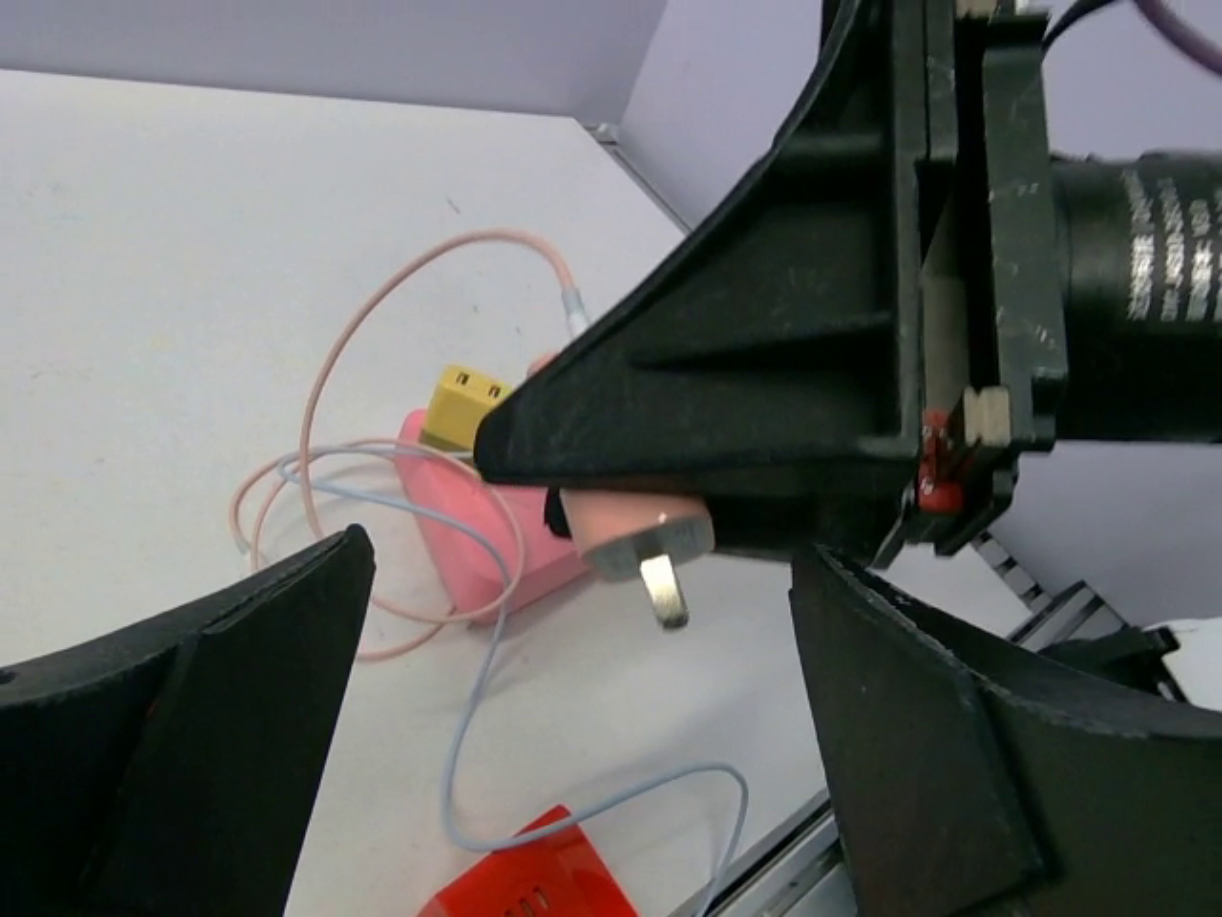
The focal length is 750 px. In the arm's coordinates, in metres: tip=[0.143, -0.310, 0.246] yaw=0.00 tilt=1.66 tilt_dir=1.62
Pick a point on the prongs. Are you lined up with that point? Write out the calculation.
Prongs: at (667, 589)
Going straight down, the gripper lands at: (578, 552)
Offset right in the image ≈ 0.016 m
Offset up in the image ≈ -0.008 m
Image right, in the arm's axes = (cos(yaw), sin(yaw)) = (cos(0.00), sin(0.00)) = (1.000, 0.000)
Image up, in the arm's axes = (-sin(yaw), cos(yaw)) = (0.000, 1.000)
Move = offset right * image right + offset up * image up = 0.016 * (1.000, 0.000) + (-0.008) * (0.000, 1.000) = (0.016, -0.008) m
Target = tip + move = (0.143, -0.310) + (0.016, -0.008) = (0.159, -0.318) m
Distance to move = sqrt(0.016^2 + (-0.008)^2) = 0.018 m
Lined up (within 0.02 m)? 0.018 < 0.02, so yes
